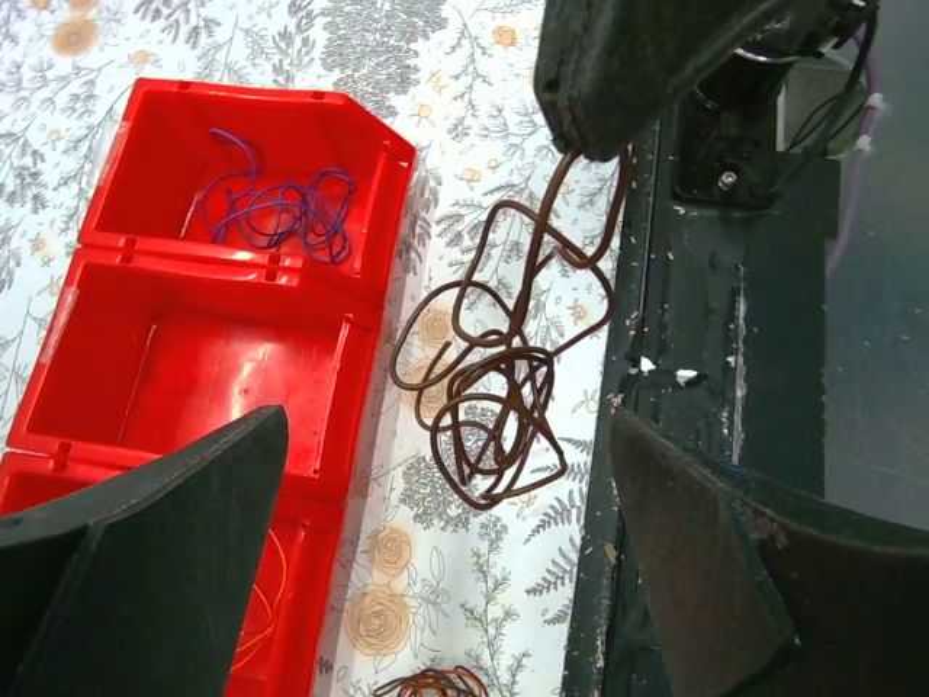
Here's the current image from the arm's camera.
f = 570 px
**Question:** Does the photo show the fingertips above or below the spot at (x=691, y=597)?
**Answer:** above

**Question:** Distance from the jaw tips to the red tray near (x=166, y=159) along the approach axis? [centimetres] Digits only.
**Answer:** 26.4

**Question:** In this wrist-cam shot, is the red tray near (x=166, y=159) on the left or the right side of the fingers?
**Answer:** left

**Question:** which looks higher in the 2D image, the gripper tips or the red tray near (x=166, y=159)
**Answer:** the red tray near (x=166, y=159)

